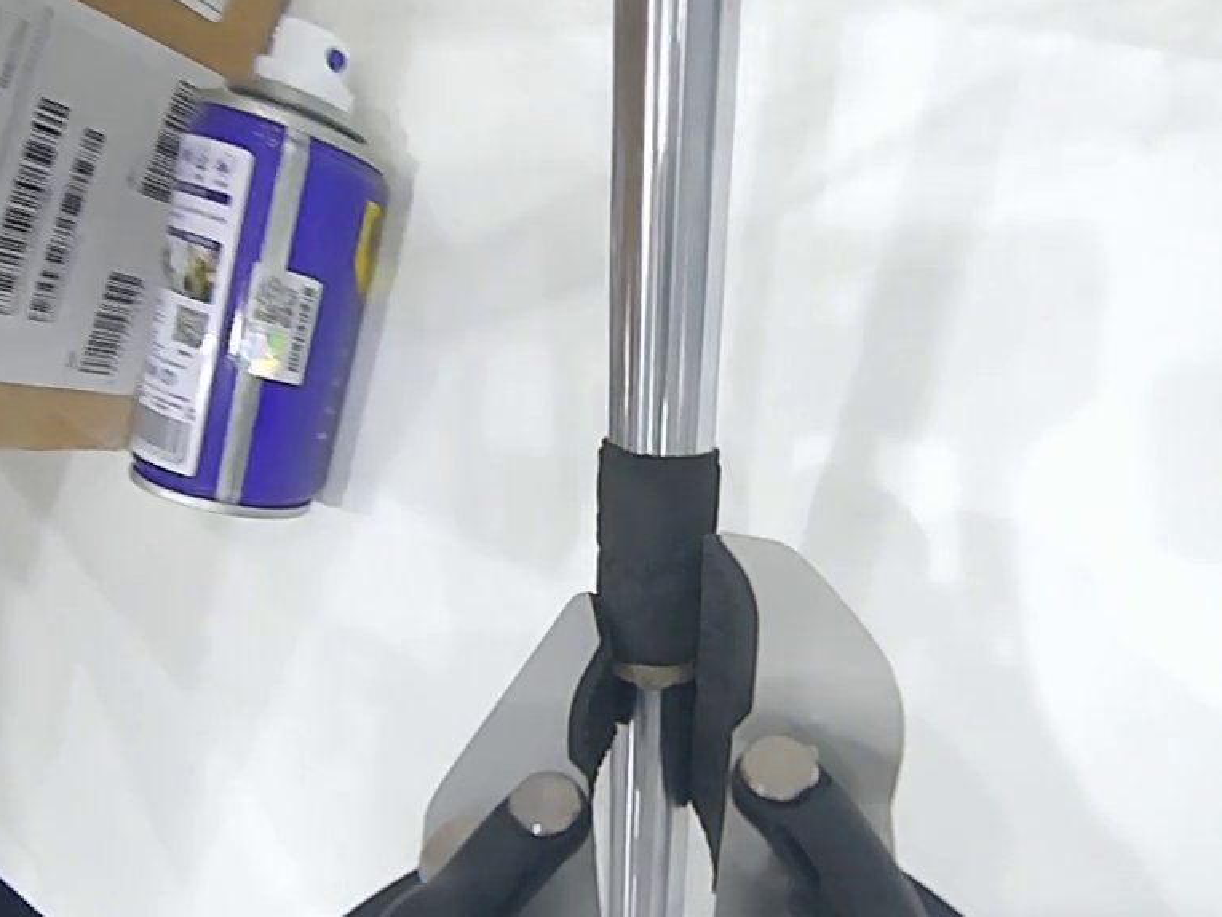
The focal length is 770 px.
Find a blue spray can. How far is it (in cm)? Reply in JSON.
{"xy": [278, 205], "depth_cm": 17.6}
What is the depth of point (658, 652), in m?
0.113
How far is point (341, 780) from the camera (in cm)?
23.8
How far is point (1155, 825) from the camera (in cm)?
15.2
